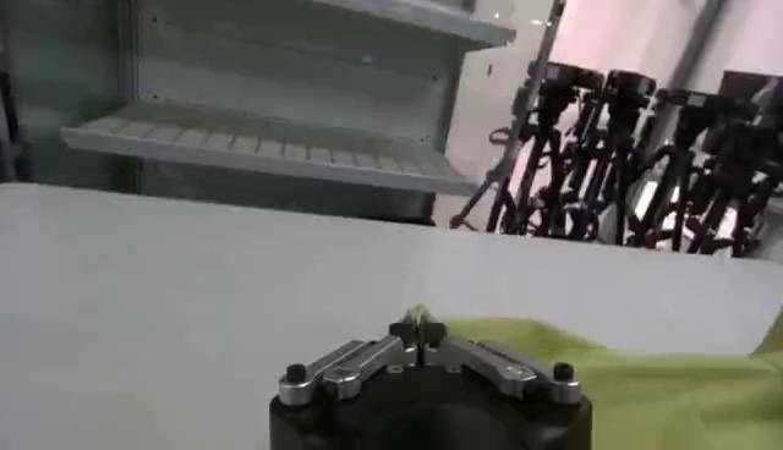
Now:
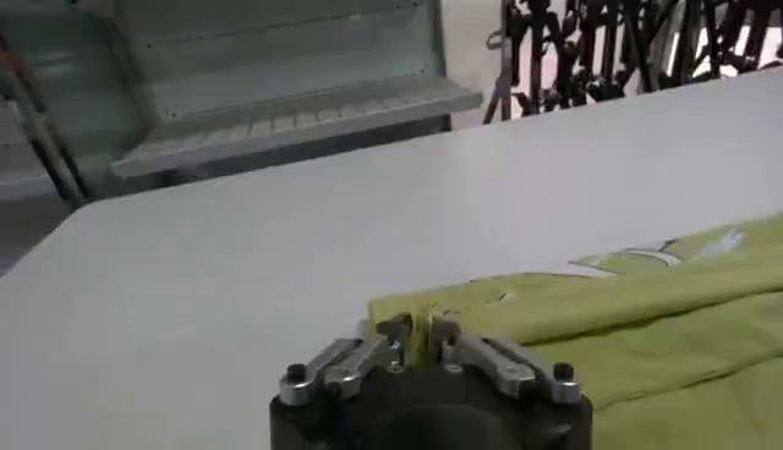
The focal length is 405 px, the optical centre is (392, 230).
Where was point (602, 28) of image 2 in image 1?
[595, 160]
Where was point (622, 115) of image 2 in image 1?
[622, 267]
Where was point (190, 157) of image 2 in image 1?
[157, 149]
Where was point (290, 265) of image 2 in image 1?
[243, 367]
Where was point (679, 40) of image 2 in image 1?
[656, 192]
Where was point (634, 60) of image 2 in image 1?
[613, 195]
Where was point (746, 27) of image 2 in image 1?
[712, 201]
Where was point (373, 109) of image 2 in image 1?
[367, 164]
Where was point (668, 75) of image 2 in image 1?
[639, 218]
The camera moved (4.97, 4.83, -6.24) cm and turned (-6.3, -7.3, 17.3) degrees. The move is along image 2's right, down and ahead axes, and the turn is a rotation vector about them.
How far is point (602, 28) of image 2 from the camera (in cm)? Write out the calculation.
In image 1: (595, 160)
Lens distortion: small
Without the rotation = (595, 160) rotated by (6.3, 7.3, -17.3) degrees = (631, 34)
Parallax in x = 631 - 602 = 29 px
Pixels from centre = 631 - 392 = 239 px
Depth = (focal length * move right - pixels from centre * move ahead) / parallax = (405 * 4.97 - 239 * (-6.24)) / 29 = (2012.85 - (-1491.36)) / 29 = 3504.21 / 29 = 120.8 cm
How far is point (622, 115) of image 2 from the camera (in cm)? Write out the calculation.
In image 1: (622, 267)
Lens distortion: small
Without the rotation = (622, 267) rotated by (6.3, 7.3, -17.3) degrees = (691, 139)
Parallax in x = 691 - 622 = 69 px
Pixels from centre = 691 - 392 = 299 px
Depth = (focal length * move right - pixels from centre * move ahead) / parallax = (405 * 4.97 - 299 * (-6.24)) / 69 = (2012.85 - (-1865.76)) / 69 = 3878.61 / 69 = 56.2 cm
